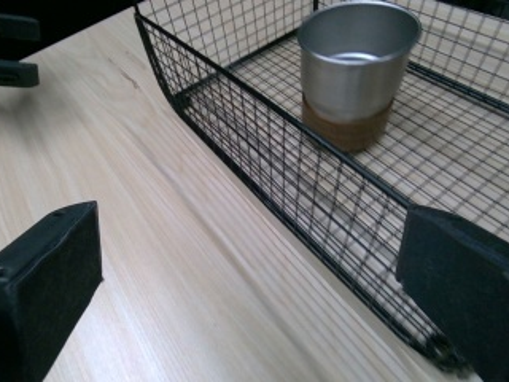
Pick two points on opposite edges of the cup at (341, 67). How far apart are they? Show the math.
Real size: about 7.1 cm
Opposite edges: (302, 52), (399, 89)
Apparent size = sqrt((399 - 302)^2 + (89 - 52)^2) = 104 px
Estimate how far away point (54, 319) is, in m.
0.069
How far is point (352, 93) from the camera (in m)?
0.229
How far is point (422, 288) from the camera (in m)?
0.083
